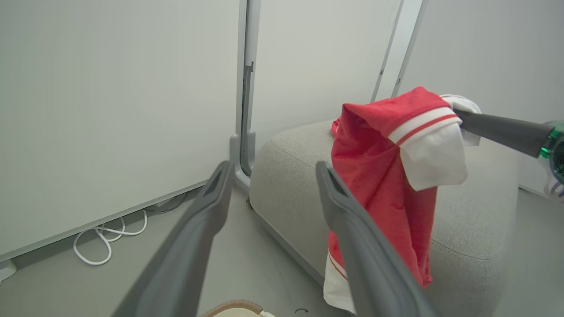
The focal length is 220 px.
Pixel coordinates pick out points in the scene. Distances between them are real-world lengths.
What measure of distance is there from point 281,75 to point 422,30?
1.03m

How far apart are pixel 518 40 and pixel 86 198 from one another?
6.023 ft

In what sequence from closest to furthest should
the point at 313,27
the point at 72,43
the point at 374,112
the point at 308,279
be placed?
the point at 374,112 < the point at 72,43 < the point at 308,279 < the point at 313,27

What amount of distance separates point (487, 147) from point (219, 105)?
872 millimetres

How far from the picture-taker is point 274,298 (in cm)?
53.5

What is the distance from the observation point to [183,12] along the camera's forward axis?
54.0 centimetres

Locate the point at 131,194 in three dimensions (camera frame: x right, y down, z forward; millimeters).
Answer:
(-448, 129, 635)

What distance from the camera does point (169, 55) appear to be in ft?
1.83

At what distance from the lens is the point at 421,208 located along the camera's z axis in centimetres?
19.0

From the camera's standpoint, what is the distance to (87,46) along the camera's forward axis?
0.44 metres

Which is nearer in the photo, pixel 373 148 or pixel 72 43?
pixel 373 148

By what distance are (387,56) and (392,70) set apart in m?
0.10

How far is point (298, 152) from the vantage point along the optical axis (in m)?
0.52

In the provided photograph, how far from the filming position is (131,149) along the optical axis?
0.58 meters

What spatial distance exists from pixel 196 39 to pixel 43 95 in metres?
0.36

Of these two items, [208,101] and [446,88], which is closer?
[208,101]

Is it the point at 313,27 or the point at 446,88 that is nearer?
the point at 313,27

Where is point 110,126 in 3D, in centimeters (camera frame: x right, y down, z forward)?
(-42.8, -6.2, 52.9)

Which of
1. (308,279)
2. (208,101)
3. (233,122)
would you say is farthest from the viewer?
(233,122)

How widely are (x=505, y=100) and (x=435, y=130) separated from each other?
1414 mm

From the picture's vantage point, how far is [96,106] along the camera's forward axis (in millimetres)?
493

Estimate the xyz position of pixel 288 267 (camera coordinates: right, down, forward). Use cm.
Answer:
(2.1, 33.6, 61.7)

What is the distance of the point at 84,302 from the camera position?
47.2cm
